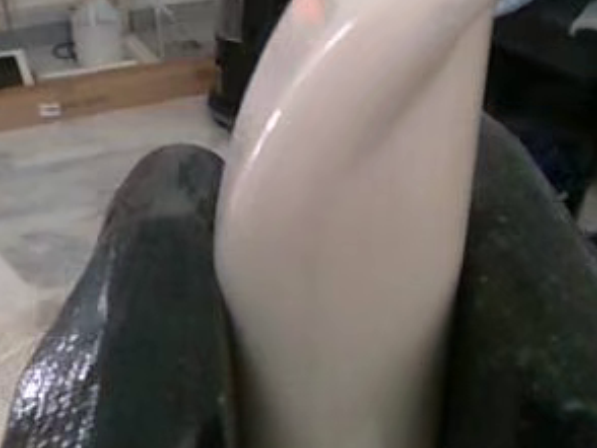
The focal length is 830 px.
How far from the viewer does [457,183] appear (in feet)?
0.21

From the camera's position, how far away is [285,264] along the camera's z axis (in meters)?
0.06

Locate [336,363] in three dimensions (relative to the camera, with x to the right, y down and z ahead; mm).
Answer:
(3, 11, 67)

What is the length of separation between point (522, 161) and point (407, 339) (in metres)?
0.03

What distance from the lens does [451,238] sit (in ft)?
0.21

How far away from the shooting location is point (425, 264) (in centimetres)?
6.4

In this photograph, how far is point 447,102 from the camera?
6.0 cm

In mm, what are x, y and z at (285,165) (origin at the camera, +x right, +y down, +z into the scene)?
(-1, -4, 59)

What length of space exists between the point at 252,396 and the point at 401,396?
12mm

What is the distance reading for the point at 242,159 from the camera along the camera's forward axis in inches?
2.45

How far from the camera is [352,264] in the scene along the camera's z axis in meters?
0.06

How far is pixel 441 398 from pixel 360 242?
0.065 feet

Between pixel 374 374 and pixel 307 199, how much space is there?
0.02 metres

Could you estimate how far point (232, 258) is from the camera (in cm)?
6.5

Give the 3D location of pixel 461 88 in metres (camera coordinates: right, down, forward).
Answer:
(0.012, -0.010, 0.061)

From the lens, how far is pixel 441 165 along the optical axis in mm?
61
